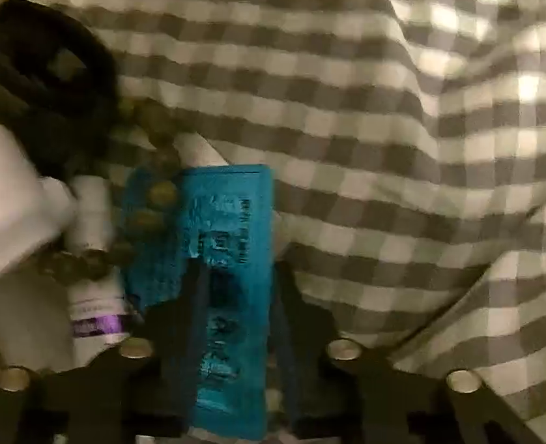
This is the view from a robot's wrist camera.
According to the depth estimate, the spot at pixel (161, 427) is 7 cm from the camera.
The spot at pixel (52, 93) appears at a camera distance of 11 cm.
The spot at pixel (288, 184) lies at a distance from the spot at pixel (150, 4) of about 9 cm.
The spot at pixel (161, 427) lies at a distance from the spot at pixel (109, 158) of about 10 cm.
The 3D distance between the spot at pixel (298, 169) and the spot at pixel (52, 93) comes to 9 cm.
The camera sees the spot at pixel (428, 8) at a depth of 14 cm.
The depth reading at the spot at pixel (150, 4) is 14 cm.
